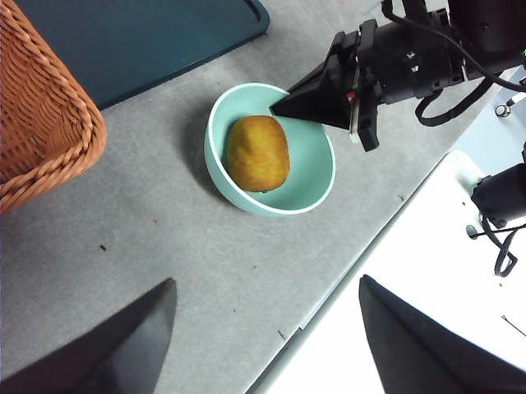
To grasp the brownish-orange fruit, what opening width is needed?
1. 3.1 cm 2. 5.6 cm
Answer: 2
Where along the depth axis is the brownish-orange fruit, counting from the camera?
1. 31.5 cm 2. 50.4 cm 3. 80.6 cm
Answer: 1
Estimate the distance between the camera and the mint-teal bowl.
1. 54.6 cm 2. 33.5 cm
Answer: 2
